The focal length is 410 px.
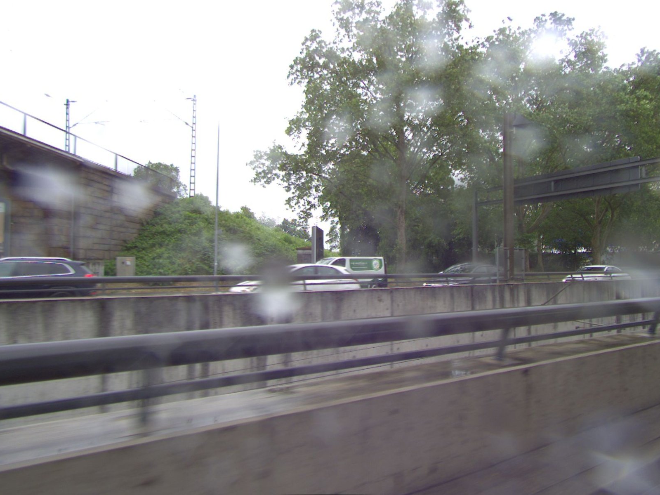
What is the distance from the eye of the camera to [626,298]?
19.6 meters

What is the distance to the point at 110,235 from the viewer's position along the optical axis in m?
22.3

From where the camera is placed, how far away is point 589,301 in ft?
58.5

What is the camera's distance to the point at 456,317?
13.6m

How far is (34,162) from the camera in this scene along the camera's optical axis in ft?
60.6

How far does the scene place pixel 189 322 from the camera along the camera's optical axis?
919cm

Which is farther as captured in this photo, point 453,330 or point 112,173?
point 112,173

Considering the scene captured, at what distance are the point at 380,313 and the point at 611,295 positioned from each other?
1340 cm

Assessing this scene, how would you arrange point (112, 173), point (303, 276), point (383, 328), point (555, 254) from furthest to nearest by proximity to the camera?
1. point (555, 254)
2. point (112, 173)
3. point (383, 328)
4. point (303, 276)

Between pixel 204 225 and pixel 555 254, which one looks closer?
pixel 204 225

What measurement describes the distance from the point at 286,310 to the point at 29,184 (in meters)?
15.4

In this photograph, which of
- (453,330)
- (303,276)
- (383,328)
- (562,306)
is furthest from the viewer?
(562,306)

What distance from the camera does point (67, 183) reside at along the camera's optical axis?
19.9 m

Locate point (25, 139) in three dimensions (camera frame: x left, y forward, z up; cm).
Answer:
(1242, 1658, 422)

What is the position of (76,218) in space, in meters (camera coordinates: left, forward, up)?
(12.45, 19.90, 1.36)

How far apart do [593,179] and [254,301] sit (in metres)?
24.7

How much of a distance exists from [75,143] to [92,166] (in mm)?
1554

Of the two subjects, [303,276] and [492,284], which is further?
[492,284]

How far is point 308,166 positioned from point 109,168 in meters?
11.7

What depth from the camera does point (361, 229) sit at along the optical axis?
2801 inches

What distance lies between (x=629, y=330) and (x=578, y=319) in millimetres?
4600

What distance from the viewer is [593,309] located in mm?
17918

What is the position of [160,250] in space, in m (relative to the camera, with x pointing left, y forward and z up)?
(9.74, 23.25, -0.17)
